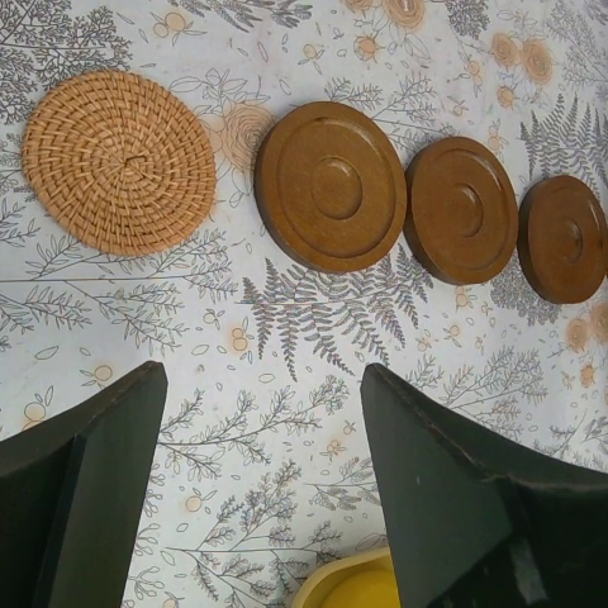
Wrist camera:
Not the length, the width: how wide is the woven tan coaster?
Options: 14.8 cm | 9.9 cm
-> 9.9 cm
What depth would a depth sensor at the camera report for the woven tan coaster?
Options: 15.5 cm | 9.2 cm | 25.9 cm
-> 25.9 cm
